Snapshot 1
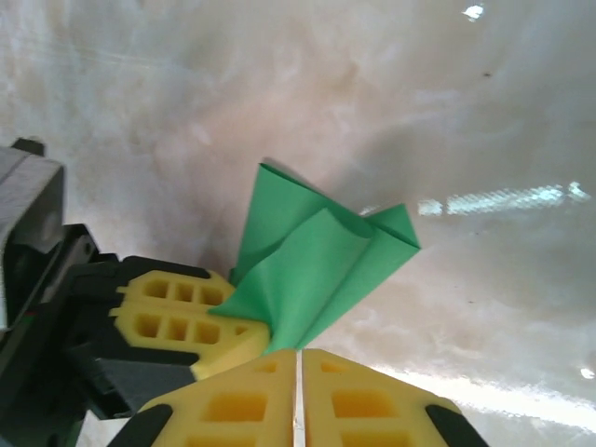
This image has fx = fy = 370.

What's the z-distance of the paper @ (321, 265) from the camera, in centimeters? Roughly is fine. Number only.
14
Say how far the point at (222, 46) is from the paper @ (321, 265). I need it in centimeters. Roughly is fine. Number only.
11
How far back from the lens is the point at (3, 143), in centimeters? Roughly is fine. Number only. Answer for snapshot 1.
41
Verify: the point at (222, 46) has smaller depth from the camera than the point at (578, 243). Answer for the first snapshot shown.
no
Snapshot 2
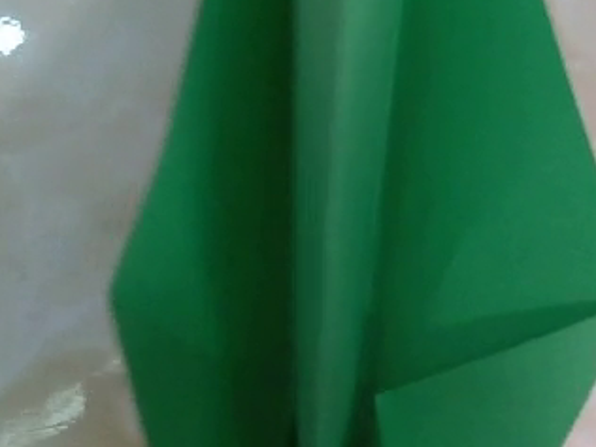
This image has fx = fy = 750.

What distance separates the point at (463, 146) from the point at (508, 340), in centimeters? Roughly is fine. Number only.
3
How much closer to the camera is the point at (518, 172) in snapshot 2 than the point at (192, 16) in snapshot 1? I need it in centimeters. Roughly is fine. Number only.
6
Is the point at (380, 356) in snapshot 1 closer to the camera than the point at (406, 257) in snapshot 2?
no
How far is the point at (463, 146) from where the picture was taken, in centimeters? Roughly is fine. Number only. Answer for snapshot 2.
12
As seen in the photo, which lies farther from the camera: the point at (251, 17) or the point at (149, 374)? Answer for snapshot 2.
point at (251, 17)
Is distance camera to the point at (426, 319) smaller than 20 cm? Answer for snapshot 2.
yes
